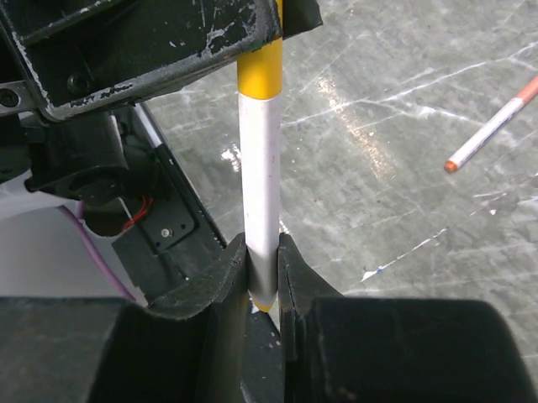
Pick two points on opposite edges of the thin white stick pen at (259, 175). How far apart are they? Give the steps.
Physical size ≈ 1.2 cm
Edges: (241, 175), (279, 175)
Apparent size = 279 − 241 = 38 px
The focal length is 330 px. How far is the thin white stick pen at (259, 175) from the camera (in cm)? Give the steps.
Distance = focal length × physical size / apparent size = 330 × 1.2 / 38 = 10.4 cm
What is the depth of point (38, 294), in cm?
44.6
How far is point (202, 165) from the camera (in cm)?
40.3
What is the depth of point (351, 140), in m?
0.362
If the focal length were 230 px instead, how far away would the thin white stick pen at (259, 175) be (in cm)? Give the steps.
Distance = focal length × physical size / apparent size = 230 × 1.2 / 38 = 7.3 cm
